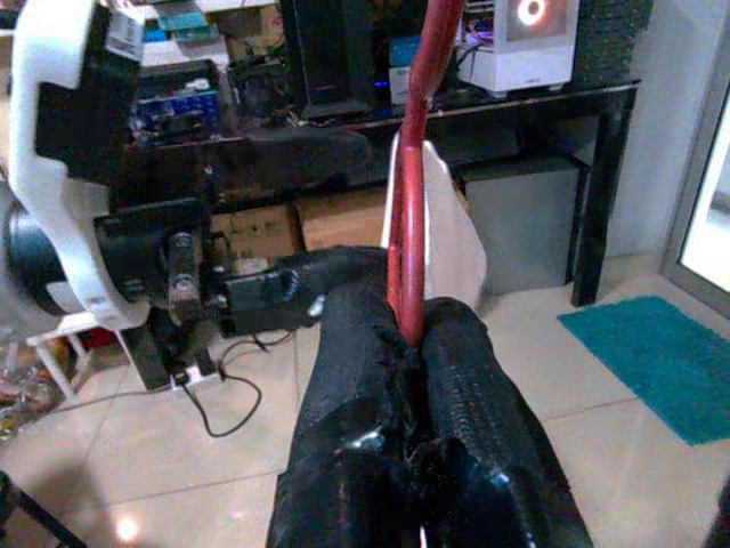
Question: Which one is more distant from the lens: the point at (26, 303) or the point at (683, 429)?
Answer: The point at (683, 429).

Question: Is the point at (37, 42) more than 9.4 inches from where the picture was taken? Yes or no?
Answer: No.

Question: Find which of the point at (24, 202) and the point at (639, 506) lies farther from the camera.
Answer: The point at (639, 506).

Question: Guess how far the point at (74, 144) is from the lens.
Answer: 4.9 inches.

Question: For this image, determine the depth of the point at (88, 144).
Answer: 5.0 inches.

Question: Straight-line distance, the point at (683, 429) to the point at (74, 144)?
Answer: 48.9 inches.

